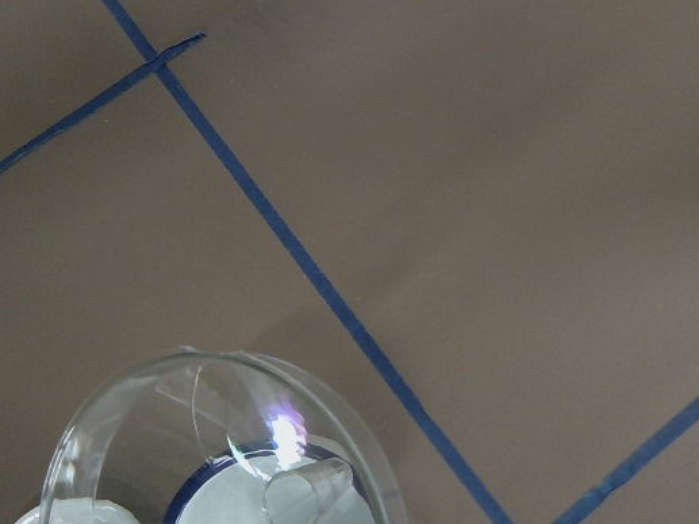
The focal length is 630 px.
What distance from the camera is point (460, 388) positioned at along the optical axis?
0.367m

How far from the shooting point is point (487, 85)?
396 millimetres

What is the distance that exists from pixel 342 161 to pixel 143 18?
186 millimetres

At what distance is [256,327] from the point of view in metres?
0.393

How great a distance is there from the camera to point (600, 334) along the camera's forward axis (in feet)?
1.181

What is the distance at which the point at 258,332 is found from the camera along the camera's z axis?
0.392 metres

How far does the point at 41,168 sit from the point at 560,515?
0.399 meters

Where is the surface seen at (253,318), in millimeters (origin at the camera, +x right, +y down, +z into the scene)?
(-60, 35, 394)

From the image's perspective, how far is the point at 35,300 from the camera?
420mm

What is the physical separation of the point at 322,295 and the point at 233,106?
5.69 inches

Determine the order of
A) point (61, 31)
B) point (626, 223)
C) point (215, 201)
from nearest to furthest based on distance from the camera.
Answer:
point (626, 223)
point (215, 201)
point (61, 31)

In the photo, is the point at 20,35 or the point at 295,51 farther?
the point at 20,35

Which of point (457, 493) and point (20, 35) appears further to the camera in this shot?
point (20, 35)

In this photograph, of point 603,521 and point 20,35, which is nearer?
point 603,521

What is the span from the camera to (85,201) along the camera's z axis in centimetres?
42.7

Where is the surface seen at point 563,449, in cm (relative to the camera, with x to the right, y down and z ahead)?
(11.9, 10.4, 35.2)

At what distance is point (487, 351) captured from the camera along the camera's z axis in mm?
368

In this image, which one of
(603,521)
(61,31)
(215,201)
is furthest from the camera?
(61,31)

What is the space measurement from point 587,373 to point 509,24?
223 millimetres

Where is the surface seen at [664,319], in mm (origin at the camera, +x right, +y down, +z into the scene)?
(178, 32, 356)

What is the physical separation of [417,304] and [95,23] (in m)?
0.310

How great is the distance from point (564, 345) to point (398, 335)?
0.313 ft

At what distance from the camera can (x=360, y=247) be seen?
0.391 meters
